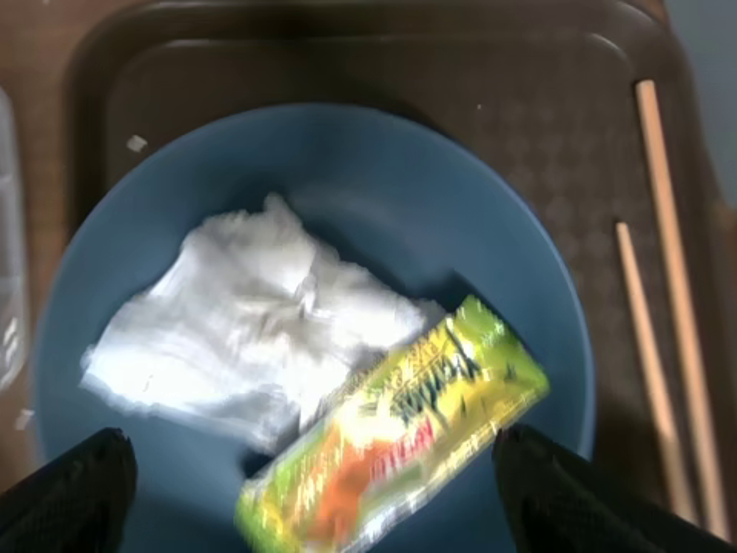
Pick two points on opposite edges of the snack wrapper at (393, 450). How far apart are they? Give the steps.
Real size ~ 5.3 cm
Edges: (339, 391), (432, 493)
Size in pixels = sqrt((432 - 339)**2 + (493 - 391)**2) = 138 px
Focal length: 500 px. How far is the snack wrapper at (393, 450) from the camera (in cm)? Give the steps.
Depth = focal length * real size / size in pixels = 500 * 5.3 / 138 = 19.2 cm
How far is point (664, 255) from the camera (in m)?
0.24
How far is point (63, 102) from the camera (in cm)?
22.6
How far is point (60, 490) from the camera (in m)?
0.07
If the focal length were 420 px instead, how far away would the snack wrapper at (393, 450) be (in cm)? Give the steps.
Depth = focal length * real size / size in pixels = 420 * 5.3 / 138 = 16.1 cm
